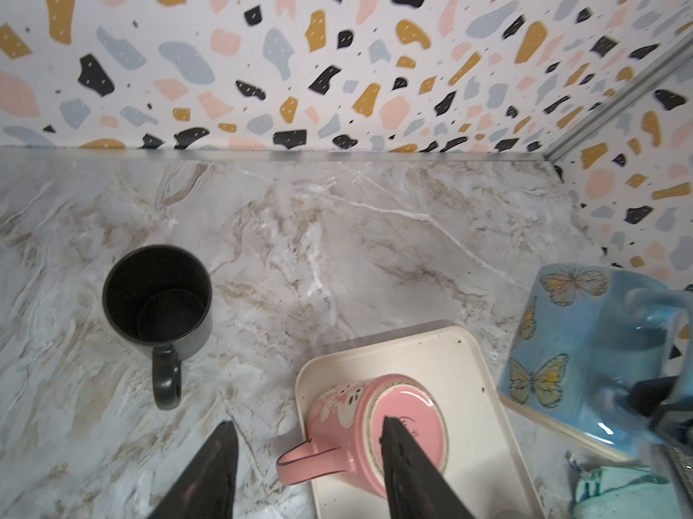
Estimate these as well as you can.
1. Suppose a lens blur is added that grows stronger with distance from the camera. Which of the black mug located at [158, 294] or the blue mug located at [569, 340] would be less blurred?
the blue mug
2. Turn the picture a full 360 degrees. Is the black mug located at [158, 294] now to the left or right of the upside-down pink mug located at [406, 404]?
left
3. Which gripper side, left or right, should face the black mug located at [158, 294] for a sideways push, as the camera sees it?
left
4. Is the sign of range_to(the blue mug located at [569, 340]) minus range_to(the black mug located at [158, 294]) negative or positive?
negative
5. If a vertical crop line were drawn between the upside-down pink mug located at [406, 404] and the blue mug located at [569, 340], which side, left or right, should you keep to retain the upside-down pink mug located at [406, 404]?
left
